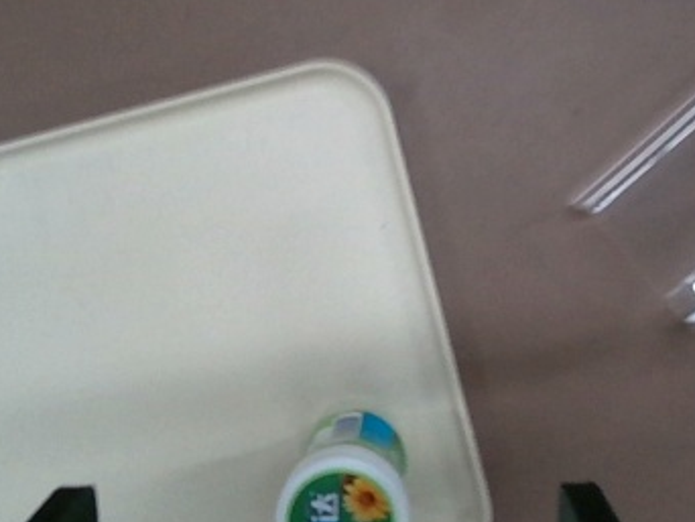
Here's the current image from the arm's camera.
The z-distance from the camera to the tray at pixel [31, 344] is 0.42 m.
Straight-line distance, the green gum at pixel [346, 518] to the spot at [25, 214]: 0.23 m.
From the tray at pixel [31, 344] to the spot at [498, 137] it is 0.26 m.
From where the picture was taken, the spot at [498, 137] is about 0.39 m away.
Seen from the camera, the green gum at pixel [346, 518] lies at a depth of 0.33 m.
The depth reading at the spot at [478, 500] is 0.40 m.
